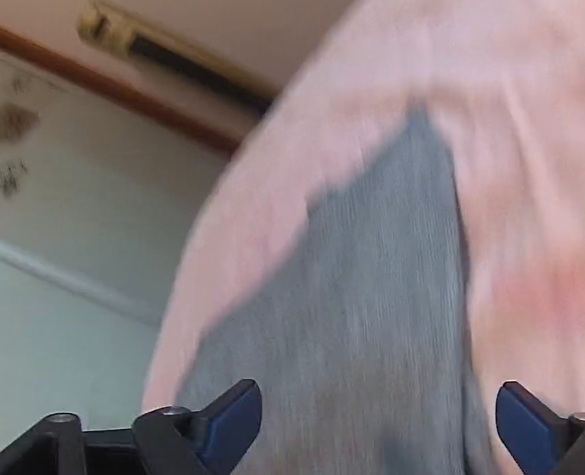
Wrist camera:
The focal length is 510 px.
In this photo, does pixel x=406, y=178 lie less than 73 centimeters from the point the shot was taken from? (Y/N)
Y
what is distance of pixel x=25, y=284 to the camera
109.0 centimeters
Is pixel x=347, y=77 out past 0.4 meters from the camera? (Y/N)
Y
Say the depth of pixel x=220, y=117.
173.7 centimeters
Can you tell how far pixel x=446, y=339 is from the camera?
20.4 centimeters
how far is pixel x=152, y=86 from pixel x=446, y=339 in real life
165.8 centimeters
